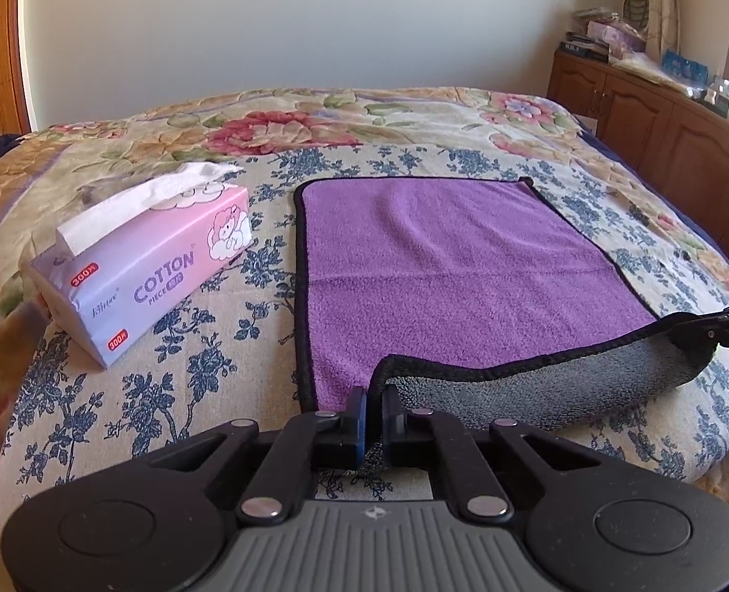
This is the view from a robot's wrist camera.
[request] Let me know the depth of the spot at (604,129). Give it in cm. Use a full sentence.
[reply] Measured from the camera, the spot at (604,129) is 121.6 cm away.
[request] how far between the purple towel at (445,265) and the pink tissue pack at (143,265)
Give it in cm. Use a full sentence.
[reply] The estimated distance from the pink tissue pack at (143,265) to the purple towel at (445,265) is 20.3 cm.
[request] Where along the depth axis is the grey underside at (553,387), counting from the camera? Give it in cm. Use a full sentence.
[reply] Looking through the camera, the grey underside at (553,387) is about 18.1 cm away.
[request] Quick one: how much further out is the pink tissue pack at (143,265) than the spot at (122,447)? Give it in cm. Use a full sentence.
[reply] Relative to the spot at (122,447), the pink tissue pack at (143,265) is further back by 4.0 cm.
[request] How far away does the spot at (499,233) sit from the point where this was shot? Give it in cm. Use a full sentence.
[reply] The z-distance from the camera to the spot at (499,233) is 31.7 cm.
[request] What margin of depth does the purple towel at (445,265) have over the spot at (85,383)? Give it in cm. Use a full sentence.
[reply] Relative to the camera, the purple towel at (445,265) is deeper than the spot at (85,383) by 9.7 cm.
